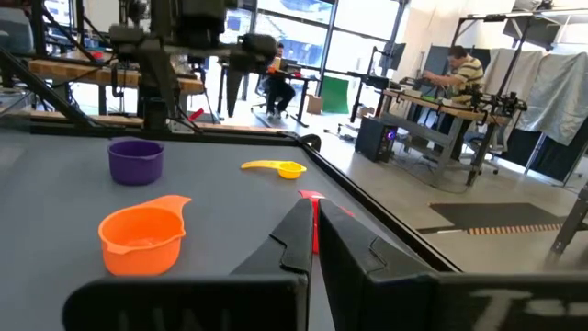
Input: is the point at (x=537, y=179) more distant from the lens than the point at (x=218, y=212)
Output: yes
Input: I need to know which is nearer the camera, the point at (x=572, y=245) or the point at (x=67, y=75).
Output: point at (x=67, y=75)
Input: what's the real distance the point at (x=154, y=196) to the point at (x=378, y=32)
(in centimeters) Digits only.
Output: 517
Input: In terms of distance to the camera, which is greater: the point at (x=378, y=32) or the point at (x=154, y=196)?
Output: point at (x=378, y=32)
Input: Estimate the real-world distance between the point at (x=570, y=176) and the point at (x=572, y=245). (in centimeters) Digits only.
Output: 202
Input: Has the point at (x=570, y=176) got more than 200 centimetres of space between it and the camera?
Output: yes
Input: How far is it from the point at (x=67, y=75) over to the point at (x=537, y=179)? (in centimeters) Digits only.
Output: 521
